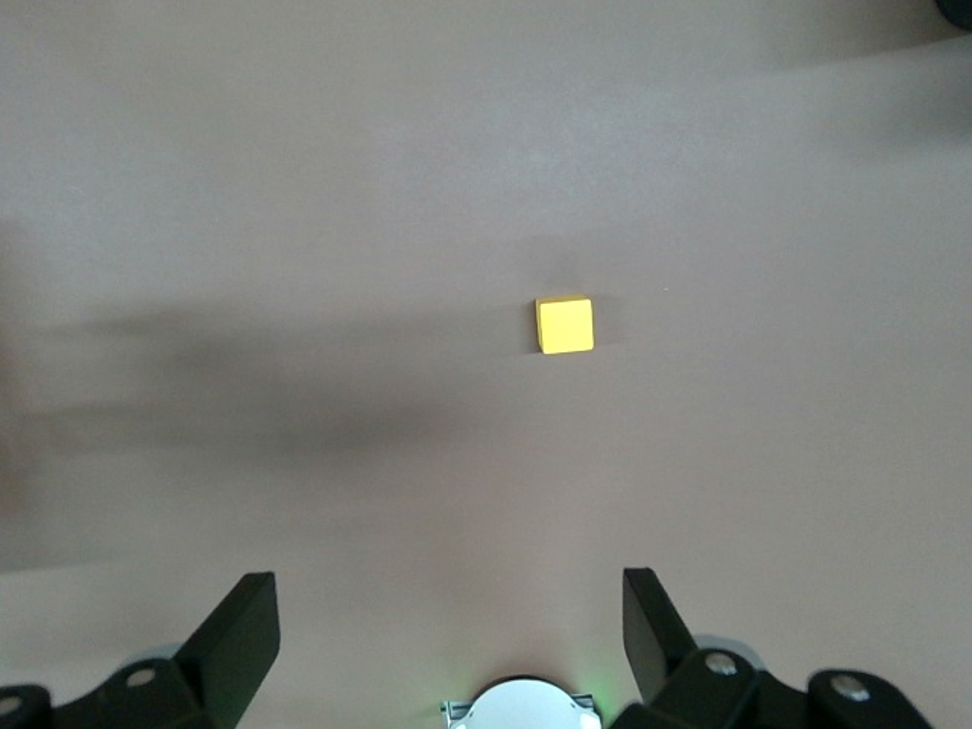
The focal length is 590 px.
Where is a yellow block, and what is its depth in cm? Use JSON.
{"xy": [565, 318], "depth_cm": 56.5}
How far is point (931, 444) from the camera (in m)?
0.645
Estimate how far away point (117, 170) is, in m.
0.574
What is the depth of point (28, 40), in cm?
54.6
